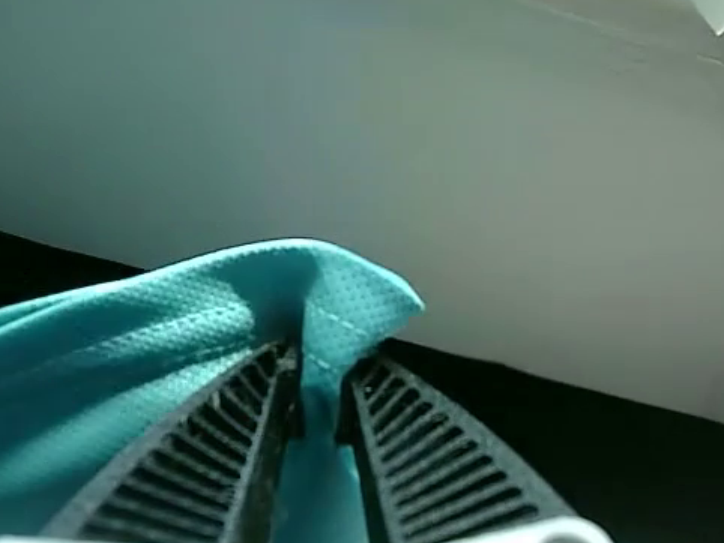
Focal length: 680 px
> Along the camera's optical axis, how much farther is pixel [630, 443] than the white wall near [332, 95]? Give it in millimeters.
Close to 96mm.
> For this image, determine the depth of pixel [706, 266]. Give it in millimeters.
Approximately 384mm.
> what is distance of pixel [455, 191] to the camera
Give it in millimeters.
Pixel [455, 191] sits about 379mm away.
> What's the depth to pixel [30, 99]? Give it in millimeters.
386mm from the camera.
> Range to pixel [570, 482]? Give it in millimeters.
416mm.
